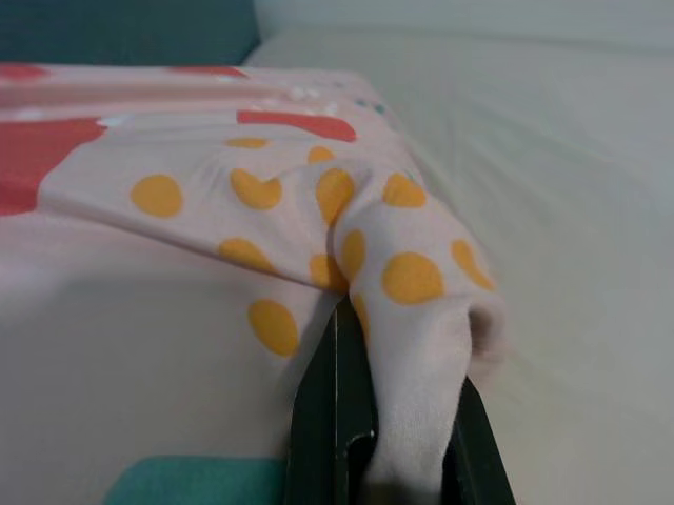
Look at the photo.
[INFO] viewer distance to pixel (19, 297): 0.09 m
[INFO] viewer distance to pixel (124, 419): 0.08 m
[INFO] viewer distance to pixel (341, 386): 0.07 m
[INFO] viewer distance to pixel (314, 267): 0.10 m
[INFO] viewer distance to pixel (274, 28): 0.88 m
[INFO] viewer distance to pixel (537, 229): 0.43 m
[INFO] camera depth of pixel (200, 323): 0.10 m
